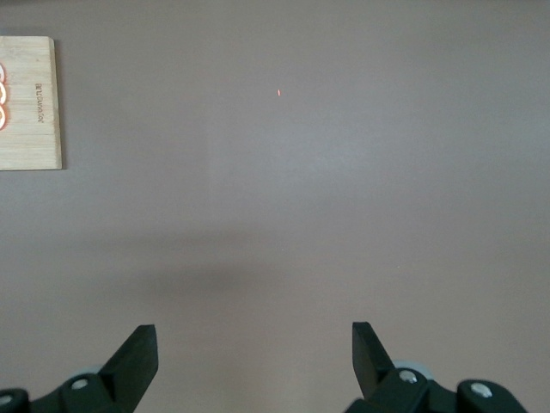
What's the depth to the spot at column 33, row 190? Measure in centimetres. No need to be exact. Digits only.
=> 64
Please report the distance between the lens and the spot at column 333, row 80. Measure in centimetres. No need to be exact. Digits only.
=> 64
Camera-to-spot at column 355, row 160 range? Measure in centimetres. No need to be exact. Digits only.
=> 65
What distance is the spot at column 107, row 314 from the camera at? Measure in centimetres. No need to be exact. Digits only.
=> 66
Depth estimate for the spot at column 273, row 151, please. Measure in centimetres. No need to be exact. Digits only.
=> 64
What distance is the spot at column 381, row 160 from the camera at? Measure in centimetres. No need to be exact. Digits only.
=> 65
